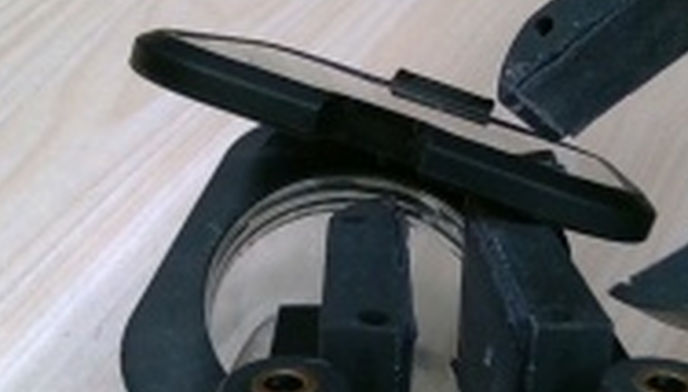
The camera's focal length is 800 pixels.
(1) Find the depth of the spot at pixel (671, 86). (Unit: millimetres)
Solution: about 305 mm
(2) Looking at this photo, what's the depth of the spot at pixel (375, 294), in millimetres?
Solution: about 84 mm
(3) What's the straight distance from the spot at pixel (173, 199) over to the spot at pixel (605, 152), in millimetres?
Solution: about 151 mm
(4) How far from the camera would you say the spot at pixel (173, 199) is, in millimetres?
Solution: about 258 mm
